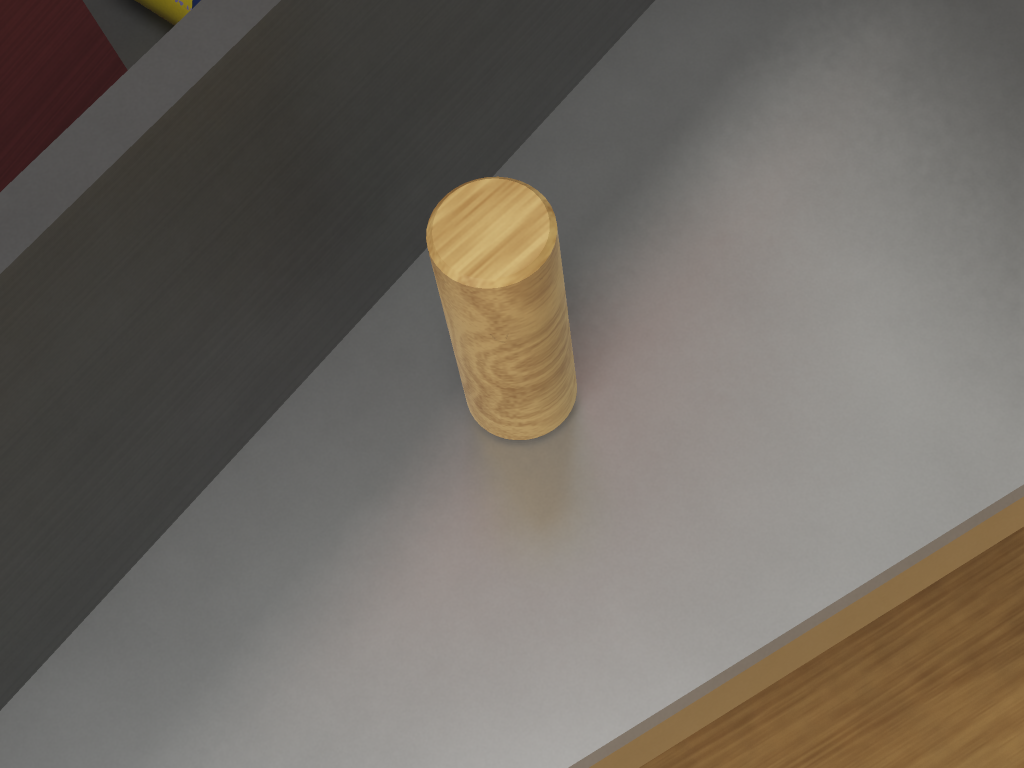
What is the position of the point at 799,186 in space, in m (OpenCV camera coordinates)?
(0.076, -0.052, 0.452)

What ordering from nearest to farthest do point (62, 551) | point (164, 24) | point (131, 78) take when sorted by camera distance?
point (131, 78) → point (62, 551) → point (164, 24)

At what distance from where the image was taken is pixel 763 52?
1.550 ft

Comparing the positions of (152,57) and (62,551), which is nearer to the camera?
(152,57)

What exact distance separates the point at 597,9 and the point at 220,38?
0.148 metres

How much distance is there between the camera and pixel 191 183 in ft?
1.150

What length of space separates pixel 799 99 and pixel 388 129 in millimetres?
124

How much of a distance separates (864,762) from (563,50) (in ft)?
2.764

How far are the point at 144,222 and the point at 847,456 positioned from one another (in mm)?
177

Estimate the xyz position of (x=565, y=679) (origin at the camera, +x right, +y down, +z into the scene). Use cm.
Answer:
(1.2, 6.8, 39.6)

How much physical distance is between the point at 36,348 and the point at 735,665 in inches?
6.74

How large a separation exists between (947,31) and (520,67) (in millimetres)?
122

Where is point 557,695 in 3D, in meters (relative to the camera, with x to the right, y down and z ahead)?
(0.010, 0.072, 0.394)

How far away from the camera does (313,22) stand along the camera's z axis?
0.354 meters

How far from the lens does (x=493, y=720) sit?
393mm

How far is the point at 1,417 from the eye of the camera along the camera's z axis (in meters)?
0.342

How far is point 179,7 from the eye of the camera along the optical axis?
1.508ft

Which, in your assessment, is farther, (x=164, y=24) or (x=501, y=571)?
(x=164, y=24)

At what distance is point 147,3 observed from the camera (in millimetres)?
471

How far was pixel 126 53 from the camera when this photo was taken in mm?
489

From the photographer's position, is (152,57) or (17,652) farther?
(17,652)

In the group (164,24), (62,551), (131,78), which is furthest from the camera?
(164,24)

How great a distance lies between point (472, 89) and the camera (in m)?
0.426
